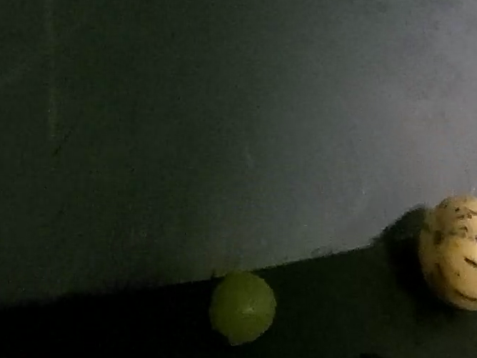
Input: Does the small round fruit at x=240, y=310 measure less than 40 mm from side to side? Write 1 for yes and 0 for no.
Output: 1
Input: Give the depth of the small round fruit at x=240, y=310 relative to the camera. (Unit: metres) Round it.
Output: Maybe 0.20 m.
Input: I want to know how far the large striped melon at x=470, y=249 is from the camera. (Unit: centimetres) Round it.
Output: That's 20 cm.
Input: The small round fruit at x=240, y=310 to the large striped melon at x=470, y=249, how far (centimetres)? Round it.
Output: Somewhere around 10 cm.
